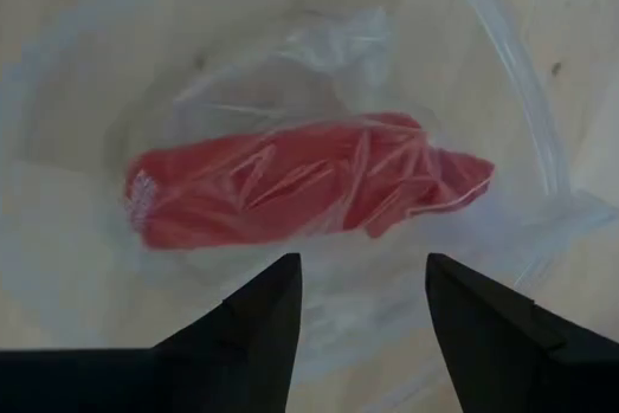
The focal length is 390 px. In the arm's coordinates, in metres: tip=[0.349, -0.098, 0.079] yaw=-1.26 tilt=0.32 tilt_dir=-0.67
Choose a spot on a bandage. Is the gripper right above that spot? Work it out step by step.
Bandage: pixel (301, 182)
Where the gripper would land: (314, 218)
Gap right in the image ≈ -0.006 m
Gap up in the image ≈ 0.015 m
Image right, in the arm's axes = (cos(yaw), sin(yaw)) = (cos(-1.26), sin(-1.26)) = (0.306, -0.952)
Image up, in the arm's axes = (-sin(yaw), cos(yaw)) = (0.952, 0.306)
Move = gap right × image right + gap up × image up = -0.006 × (0.306, -0.952) + 0.015 × (0.952, 0.306) = (0.012, 0.010) m
New position = tip + move = (0.349, -0.098) + (0.012, 0.010) = (0.361, -0.088) m
Distance to move = √(0.012² + 0.010²) = 0.016 m
Lined up (within 0.02 m)? 0.016 < 0.02, so yes
